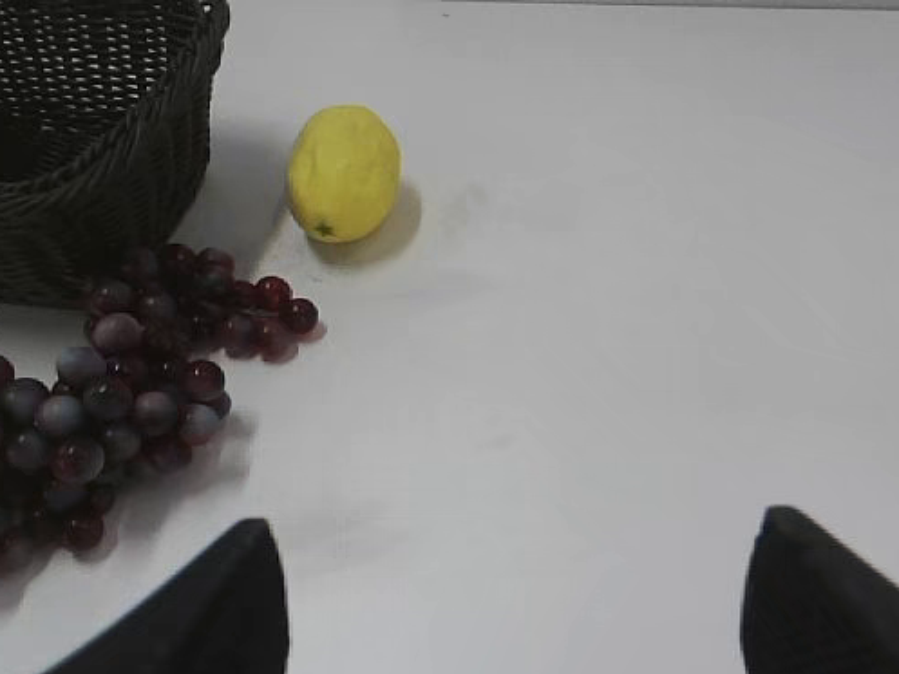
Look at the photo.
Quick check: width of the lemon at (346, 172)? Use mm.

about 60 millimetres

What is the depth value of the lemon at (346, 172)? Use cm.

about 46.8 centimetres

